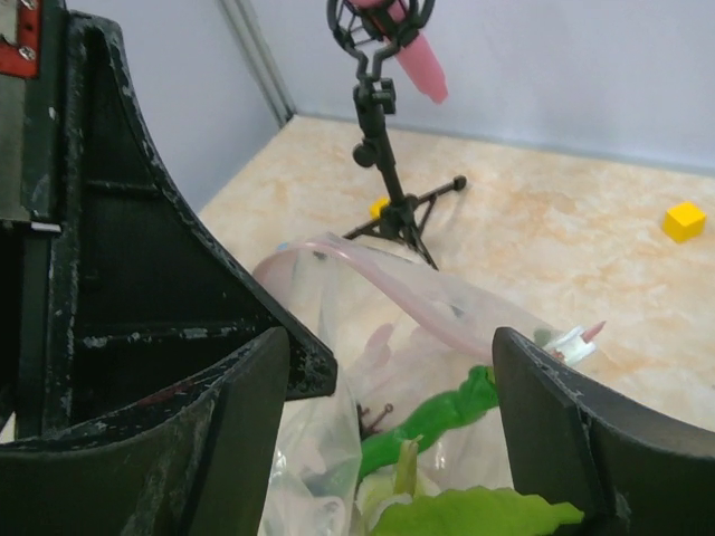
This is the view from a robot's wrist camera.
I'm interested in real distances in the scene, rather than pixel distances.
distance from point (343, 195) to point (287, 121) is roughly 11.2 inches
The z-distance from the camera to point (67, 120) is 4.3 inches.
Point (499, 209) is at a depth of 21.1 inches.
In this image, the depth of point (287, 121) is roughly 33.2 inches.
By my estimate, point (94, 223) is 4.9 inches from the camera.
